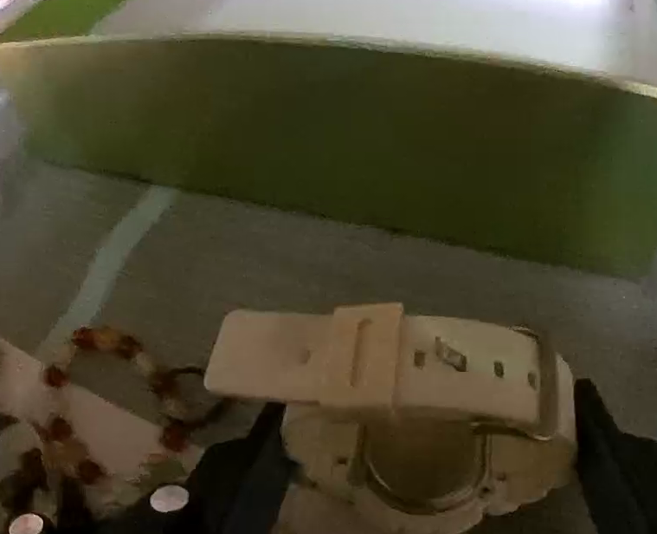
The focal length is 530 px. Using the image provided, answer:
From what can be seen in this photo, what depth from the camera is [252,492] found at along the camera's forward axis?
0.087 meters

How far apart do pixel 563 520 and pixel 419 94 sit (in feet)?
0.380

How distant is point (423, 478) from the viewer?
0.106 meters

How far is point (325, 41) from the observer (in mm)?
126

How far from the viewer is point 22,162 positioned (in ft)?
0.810

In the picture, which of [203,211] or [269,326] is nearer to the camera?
[269,326]

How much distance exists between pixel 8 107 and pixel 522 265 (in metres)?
0.317

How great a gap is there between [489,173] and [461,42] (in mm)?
135

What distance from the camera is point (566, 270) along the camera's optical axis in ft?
0.525

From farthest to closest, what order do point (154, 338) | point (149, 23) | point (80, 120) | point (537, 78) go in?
point (149, 23), point (80, 120), point (154, 338), point (537, 78)

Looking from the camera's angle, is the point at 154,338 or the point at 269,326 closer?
the point at 269,326

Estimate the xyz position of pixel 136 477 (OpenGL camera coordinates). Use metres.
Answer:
(-0.060, -0.061, -0.144)

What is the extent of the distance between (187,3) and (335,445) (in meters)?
0.288

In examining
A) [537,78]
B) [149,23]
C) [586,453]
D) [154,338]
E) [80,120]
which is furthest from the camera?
[149,23]

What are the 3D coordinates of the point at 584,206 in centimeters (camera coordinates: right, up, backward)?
(7.1, 1.7, -13.5)

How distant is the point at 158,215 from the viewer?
205 mm

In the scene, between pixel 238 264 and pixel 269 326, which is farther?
pixel 238 264

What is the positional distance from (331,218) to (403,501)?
10.5 centimetres

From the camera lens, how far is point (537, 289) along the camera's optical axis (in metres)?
0.158

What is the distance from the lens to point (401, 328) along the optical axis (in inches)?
3.78

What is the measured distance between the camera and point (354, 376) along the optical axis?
0.300 ft

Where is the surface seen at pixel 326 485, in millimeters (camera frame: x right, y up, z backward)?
(-2, -47, -110)

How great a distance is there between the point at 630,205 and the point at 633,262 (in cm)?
2.7
